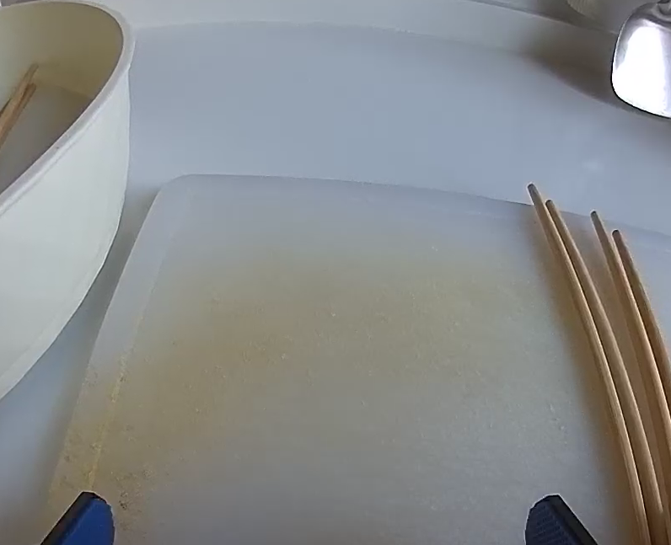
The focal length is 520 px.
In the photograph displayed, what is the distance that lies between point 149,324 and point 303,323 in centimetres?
5.4

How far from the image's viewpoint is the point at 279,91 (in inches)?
12.23

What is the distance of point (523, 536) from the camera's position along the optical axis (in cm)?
12.8

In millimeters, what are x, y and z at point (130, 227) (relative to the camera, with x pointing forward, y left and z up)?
(214, 89, 22)

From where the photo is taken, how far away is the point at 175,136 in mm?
268

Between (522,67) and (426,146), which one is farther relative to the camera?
(522,67)

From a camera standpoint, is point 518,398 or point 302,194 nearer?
point 518,398

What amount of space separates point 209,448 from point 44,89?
24.7 cm

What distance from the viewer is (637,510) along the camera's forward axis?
12.8 cm

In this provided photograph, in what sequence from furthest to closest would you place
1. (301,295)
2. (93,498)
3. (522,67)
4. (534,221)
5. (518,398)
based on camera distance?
(522,67)
(534,221)
(301,295)
(518,398)
(93,498)

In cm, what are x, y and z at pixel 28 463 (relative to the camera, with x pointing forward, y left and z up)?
(13.8, 10.1, -5.9)

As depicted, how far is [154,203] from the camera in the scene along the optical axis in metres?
0.22

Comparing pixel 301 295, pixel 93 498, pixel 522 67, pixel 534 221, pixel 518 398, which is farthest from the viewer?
pixel 522 67

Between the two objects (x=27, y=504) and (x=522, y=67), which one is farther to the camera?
(x=522, y=67)

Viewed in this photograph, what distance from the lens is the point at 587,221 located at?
0.23m

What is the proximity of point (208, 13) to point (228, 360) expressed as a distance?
35.5 centimetres

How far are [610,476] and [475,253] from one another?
0.10 metres

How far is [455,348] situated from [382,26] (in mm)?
338

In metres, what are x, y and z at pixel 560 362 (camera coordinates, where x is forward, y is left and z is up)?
(0.172, -0.082, -0.030)

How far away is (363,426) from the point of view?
0.15 meters

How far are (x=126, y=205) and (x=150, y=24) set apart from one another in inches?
10.54

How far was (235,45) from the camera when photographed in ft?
1.20

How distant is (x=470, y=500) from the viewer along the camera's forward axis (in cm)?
13.6
